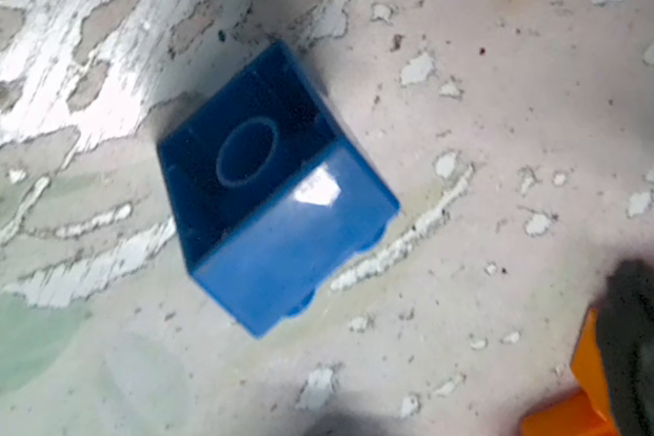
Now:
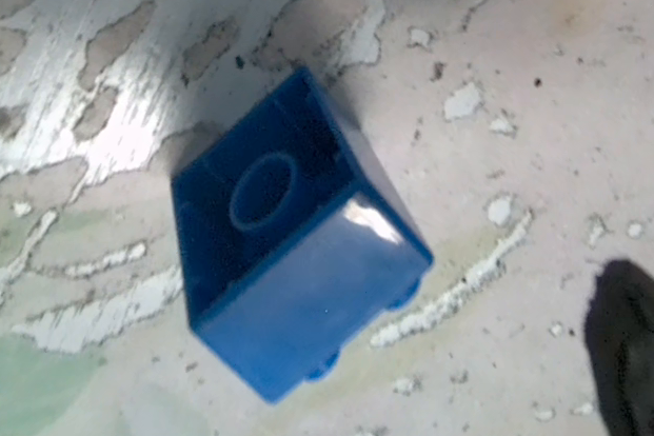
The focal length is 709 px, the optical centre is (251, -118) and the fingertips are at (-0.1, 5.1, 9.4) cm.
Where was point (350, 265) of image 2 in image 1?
[330, 214]
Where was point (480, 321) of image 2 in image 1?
[426, 264]
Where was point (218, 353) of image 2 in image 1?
[211, 294]
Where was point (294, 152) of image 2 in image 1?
[274, 117]
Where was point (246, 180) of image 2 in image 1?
[230, 142]
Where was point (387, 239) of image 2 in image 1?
[363, 190]
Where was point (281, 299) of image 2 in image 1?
[269, 244]
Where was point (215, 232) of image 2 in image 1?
[200, 190]
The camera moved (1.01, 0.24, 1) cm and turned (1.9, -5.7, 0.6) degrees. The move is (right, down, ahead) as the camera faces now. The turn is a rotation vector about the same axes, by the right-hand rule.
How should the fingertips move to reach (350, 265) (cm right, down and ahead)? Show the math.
In image 1: (330, 214)
Lens distortion: small
Corrected for the turn = (330, 214) rotated by (-1.9, 5.7, -0.6) degrees = (408, 248)
Disparity in x = 408 - 350 = 58 px
Pixels from centre = 408 - 251 = 157 px
Depth = (focal length * move right - pixels from centre * move ahead) / disparity = (709 * 1.01 - 157 * 1) / 58 = (716.09 - 157) / 58 = 559.09 / 58 = 9.6 cm
Right of the camera: about 1.4 cm
Down from the camera: about 4.8 cm
From the fingertips = (right, down, depth) - fingertips = (1.4, 4.8, 9.6) - (-0.1, 5.1, 9.4) = (1.5, -0.3, 0.2) cm
If I closed now, would that point be between the fingertips? yes
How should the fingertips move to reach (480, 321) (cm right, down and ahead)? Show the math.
In image 1: (426, 264)
Lens distortion: small
Corrected for the turn = (426, 264) rotated by (-1.9, 5.7, -0.6) degrees = (512, 305)
Disparity in x = 512 - 480 = 32 px
Pixels from centre = 512 - 251 = 261 px
Depth = (focal length * move right - pixels from centre * move ahead) / disparity = (709 * 1.01 - 261 * 1) / 32 = (716.09 - 261) / 32 = 455.09 / 32 = 14.2 cm
Right of the camera: about 4.6 cm
Down from the camera: about 8.2 cm
From the fingertips = (right, down, depth) - fingertips = (4.6, 8.2, 14.2) - (-0.1, 5.1, 9.4) = (4.7, 3.1, 4.8) cm
If I closed now, would that point be between the fingertips? no
